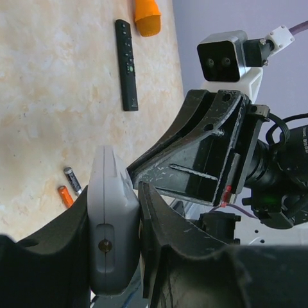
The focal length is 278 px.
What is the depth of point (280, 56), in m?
0.682
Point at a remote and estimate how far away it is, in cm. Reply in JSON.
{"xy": [127, 70], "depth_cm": 46.7}
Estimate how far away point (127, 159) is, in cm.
48.4
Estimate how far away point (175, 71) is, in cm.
72.1
